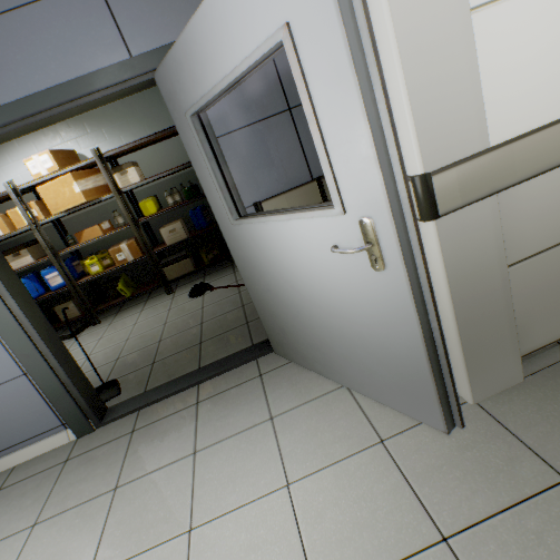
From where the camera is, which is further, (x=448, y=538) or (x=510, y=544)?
(x=448, y=538)

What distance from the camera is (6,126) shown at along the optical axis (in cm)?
214

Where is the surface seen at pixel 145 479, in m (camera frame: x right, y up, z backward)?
(-0.79, -1.17, -2.07)

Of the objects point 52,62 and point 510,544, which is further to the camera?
point 52,62

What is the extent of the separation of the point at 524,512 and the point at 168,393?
2358 millimetres

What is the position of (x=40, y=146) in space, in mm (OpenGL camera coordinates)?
(-3585, 1994, -5421)

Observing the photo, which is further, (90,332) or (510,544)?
(90,332)

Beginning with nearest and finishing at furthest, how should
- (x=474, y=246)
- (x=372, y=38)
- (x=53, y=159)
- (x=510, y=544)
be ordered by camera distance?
(x=372, y=38), (x=510, y=544), (x=474, y=246), (x=53, y=159)

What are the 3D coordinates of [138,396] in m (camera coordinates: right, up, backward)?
(-1.17, -0.97, -2.94)

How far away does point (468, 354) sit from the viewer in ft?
5.36

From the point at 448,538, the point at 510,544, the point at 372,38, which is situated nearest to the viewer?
the point at 372,38

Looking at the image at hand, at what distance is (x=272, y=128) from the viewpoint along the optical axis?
242cm

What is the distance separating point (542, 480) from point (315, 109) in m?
1.60

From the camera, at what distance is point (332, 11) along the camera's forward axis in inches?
41.8

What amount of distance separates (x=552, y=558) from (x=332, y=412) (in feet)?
3.56

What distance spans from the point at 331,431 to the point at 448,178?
1.36 metres

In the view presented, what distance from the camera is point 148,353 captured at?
3779 mm

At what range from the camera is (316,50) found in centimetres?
117

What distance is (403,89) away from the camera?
49.6 inches

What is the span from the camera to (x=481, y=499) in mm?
1323

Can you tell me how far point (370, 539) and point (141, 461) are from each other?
151 centimetres

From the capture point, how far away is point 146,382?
3.19 meters

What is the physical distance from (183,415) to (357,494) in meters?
1.43
